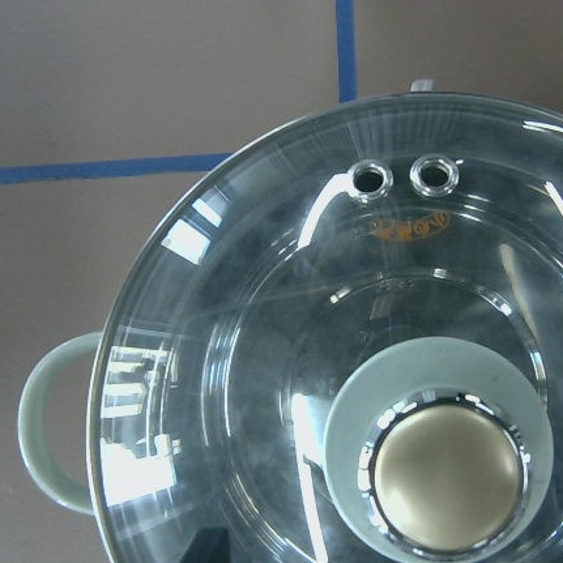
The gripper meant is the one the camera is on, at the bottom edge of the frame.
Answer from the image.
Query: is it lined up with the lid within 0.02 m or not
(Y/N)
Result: N
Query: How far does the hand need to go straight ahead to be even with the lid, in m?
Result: 0.020 m
